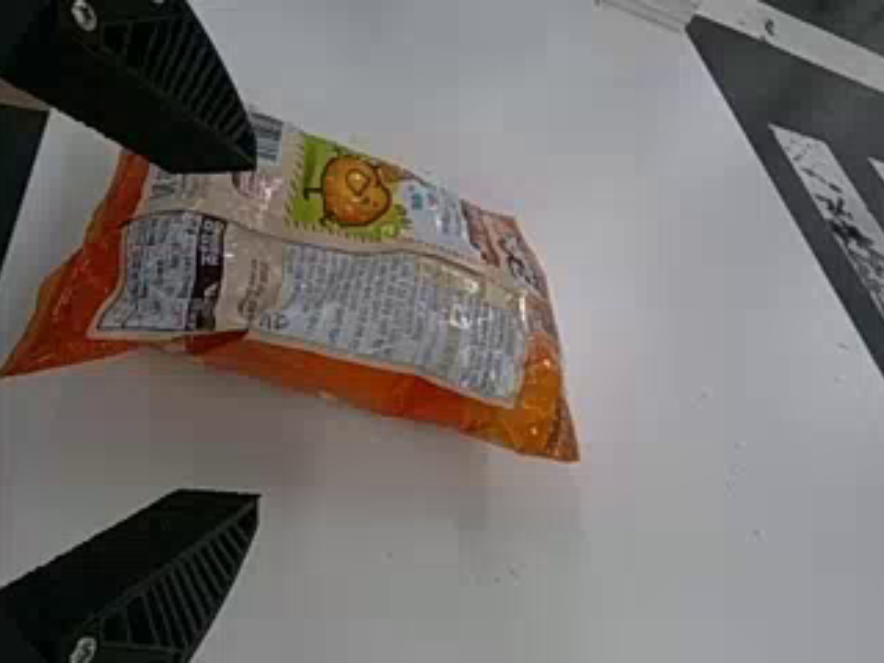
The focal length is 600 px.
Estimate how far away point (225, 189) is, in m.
0.237
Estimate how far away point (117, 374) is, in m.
0.252
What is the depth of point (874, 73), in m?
3.967
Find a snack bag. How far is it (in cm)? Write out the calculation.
Position in the image: (308, 269)
Edges: (85, 239), (550, 308)
Apparent size = sqrt((550 - 85)^2 + (308 - 239)^2) = 470 px
Actual size ≈ 20.0 cm
Distance from the camera = focal length * actual size / apparent size = 600 * 20.0 / 470 = 25.5 cm
